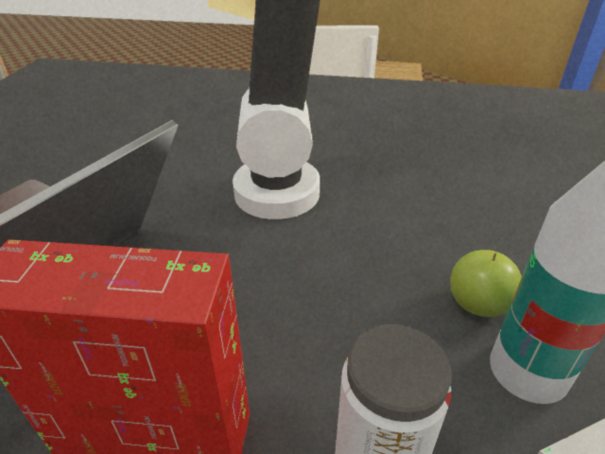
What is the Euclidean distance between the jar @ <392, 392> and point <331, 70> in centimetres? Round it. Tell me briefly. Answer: Straight line: 157 cm.
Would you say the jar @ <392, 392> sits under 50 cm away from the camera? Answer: yes
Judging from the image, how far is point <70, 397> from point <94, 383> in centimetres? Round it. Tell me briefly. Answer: 3 cm or so.
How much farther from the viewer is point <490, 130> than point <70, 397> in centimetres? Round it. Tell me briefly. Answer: 55 cm more distance.
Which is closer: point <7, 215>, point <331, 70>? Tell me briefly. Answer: It looks like point <7, 215> is nearer.
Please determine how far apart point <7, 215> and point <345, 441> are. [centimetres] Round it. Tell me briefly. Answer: Straight line: 31 cm.
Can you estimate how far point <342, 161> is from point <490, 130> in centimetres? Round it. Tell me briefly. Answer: It comes to 31 cm.
